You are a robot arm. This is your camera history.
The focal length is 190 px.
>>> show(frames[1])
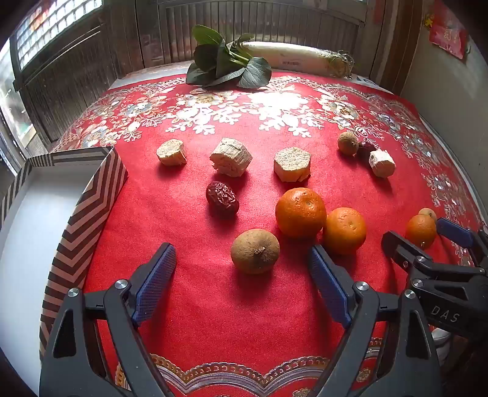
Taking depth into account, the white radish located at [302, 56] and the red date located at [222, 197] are 39.1 centimetres apart.
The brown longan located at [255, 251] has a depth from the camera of 9.4 centimetres.
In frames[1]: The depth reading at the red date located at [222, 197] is 12.4 centimetres.
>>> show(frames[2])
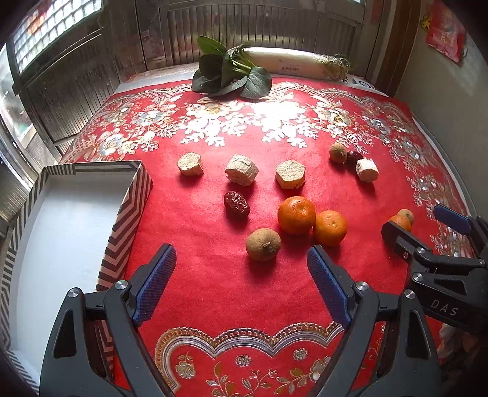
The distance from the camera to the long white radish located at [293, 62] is 33.9 centimetres.
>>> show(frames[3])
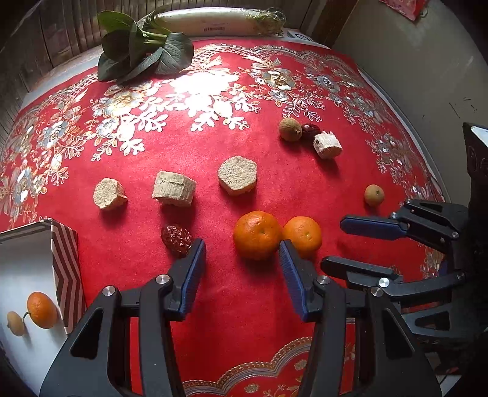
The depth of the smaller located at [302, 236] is 12.6 centimetres.
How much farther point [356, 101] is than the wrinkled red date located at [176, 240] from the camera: 15.0 centimetres.
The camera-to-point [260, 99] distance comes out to 20.7 centimetres.
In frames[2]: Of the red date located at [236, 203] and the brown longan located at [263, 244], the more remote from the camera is the red date.
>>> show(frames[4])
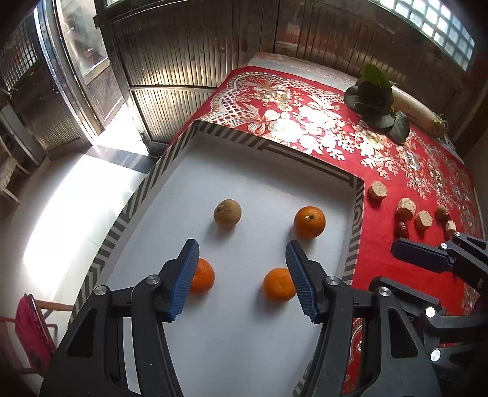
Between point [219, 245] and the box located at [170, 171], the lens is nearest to point [219, 245].
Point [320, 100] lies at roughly 31.7 centimetres from the camera.
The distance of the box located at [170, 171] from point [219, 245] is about 10.9 centimetres.
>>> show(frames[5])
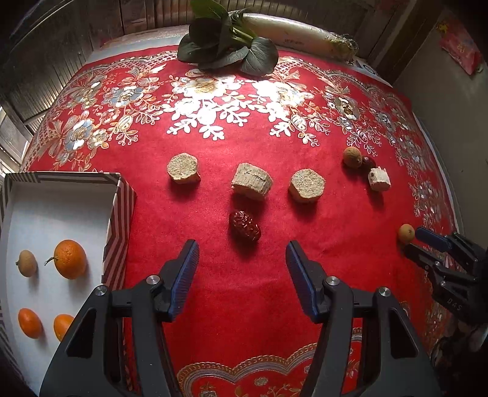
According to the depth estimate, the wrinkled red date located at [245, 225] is 13.6 centimetres from the camera.
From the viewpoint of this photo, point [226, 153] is 17.3 centimetres away.
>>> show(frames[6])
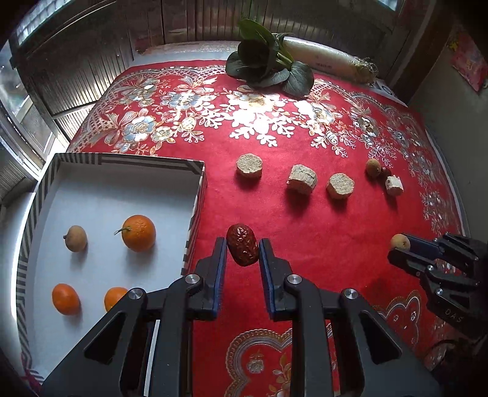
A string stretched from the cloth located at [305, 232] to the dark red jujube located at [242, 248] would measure 9.2 centimetres.
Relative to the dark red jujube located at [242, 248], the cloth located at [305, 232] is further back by 6.6 centimetres.
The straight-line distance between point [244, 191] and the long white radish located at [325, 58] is 38.1 centimetres.
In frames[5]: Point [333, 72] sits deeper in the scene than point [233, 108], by 8.6 centimetres.
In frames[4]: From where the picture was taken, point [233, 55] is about 52.8 centimetres away.
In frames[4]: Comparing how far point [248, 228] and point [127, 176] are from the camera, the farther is point [127, 176].
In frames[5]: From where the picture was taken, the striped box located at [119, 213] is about 11.3 centimetres away.
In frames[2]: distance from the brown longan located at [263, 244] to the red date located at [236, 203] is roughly 4.6 centimetres
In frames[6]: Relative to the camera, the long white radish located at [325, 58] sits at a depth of 30.5 centimetres.
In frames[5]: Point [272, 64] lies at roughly 21.8 centimetres from the camera.
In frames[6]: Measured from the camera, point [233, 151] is 21.5 centimetres away.
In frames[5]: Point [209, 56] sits 21.5 centimetres from the camera.
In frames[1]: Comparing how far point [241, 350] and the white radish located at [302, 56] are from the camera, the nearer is point [241, 350].
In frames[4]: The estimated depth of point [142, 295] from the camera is 6.4 centimetres.
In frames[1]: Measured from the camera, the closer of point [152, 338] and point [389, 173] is point [152, 338].
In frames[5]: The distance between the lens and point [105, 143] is 15.9 centimetres.
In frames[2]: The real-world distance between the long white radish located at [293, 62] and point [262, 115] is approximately 21.9 centimetres.
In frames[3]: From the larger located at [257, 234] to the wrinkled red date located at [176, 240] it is 5.4 centimetres.
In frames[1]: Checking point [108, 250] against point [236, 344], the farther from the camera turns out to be point [108, 250].
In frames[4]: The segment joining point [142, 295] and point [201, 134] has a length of 21.5 centimetres.
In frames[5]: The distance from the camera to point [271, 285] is 13.7 centimetres.
